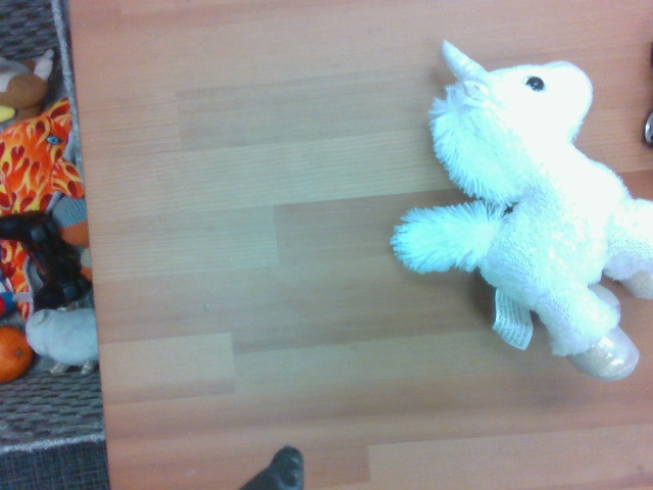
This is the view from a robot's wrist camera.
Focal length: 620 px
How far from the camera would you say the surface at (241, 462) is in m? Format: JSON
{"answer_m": 0.419}
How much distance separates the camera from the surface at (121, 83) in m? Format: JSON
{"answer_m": 0.419}
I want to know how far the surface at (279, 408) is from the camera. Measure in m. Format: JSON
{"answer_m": 0.417}
